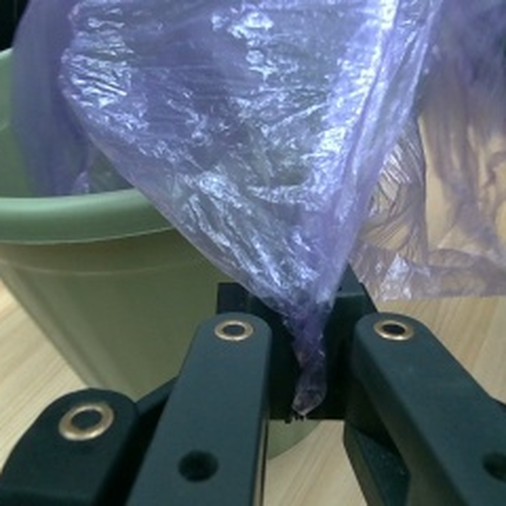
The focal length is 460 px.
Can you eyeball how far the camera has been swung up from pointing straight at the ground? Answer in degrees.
51 deg.

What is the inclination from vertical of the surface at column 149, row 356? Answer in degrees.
9 deg.

